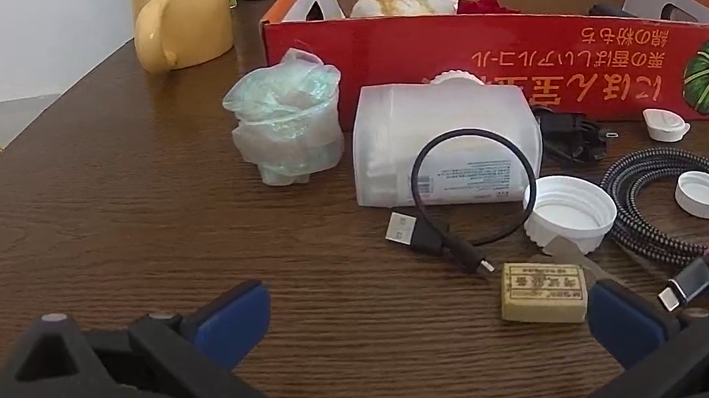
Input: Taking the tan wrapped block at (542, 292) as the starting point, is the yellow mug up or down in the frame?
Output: up
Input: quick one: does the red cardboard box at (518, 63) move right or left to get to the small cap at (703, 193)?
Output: right
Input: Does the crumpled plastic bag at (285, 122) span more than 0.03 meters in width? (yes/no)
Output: Yes
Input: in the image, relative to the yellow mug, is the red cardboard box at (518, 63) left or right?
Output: right
